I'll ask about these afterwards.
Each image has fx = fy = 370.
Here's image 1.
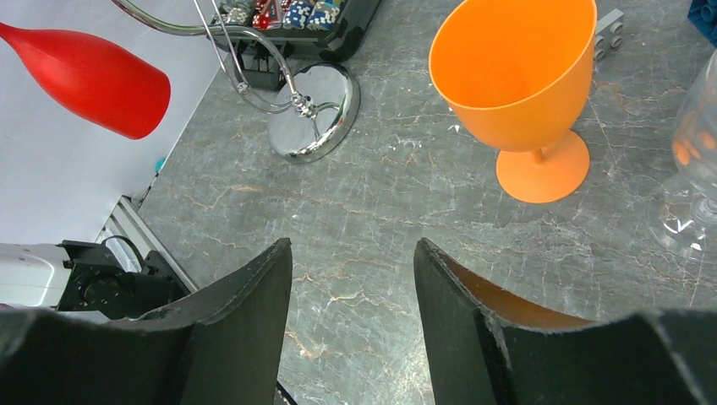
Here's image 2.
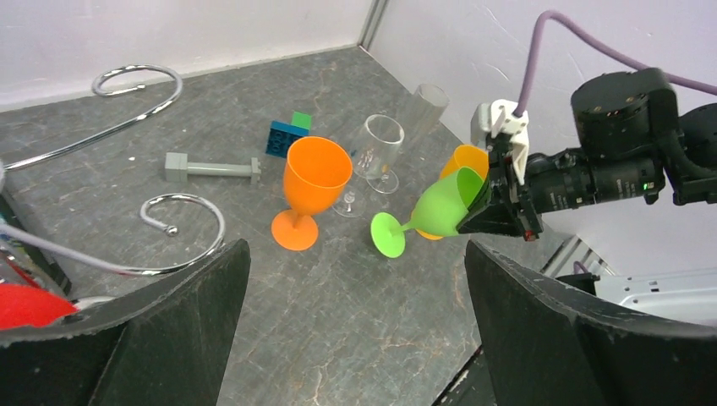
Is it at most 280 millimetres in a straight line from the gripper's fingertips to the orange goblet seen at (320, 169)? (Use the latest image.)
Nope
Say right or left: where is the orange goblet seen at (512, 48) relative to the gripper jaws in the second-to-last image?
Right
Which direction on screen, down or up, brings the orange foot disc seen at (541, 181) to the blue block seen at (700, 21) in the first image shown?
Up
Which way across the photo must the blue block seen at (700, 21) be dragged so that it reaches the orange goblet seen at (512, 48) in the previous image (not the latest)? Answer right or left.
Left
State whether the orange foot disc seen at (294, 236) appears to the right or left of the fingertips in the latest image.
Left
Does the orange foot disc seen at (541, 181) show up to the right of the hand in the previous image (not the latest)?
Yep
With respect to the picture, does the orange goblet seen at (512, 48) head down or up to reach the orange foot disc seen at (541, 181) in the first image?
Down
